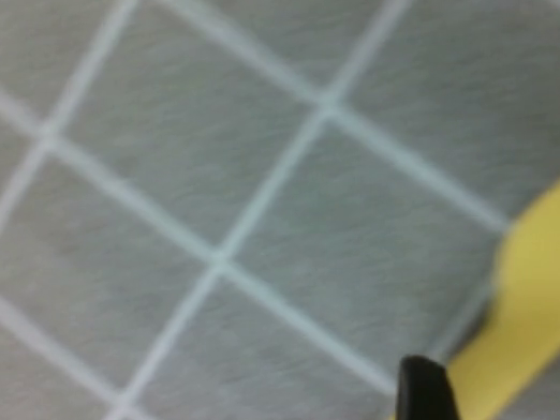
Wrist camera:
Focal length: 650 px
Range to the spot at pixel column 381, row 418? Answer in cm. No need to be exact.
The spot at pixel column 381, row 418 has a depth from the camera of 14 cm.
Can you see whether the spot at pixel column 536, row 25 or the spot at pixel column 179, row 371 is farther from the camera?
Of the spot at pixel column 536, row 25 and the spot at pixel column 179, row 371, the one farther from the camera is the spot at pixel column 179, row 371.
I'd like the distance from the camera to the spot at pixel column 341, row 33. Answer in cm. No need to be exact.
The distance between the lens and the spot at pixel column 341, row 33 is 14 cm.
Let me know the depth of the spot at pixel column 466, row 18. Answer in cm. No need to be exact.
Along the camera's viewing axis, the spot at pixel column 466, row 18 is 13 cm out.
